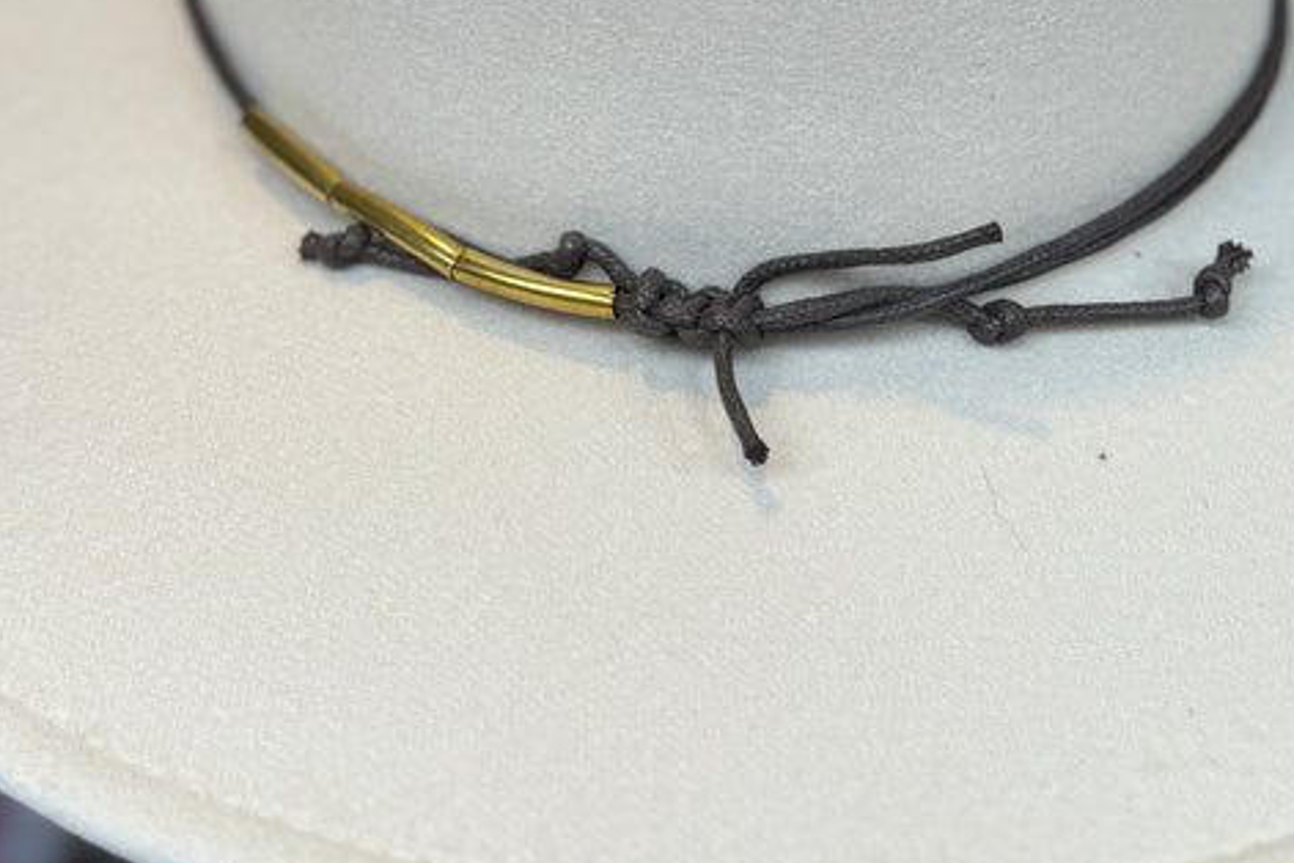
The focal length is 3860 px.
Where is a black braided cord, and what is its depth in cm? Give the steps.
Location: (861, 303)
Opposite edges: (300, 245), (1248, 262)
Apparent size = √((1248 - 300)² + (262 - 245)²) = 948 px
Real size ≈ 14.6 cm
Depth = focal length × real size / apparent size = 3860 × 14.6 / 948 = 59.4 cm
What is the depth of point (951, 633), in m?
0.568
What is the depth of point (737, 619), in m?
0.566
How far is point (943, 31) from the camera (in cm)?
58.8
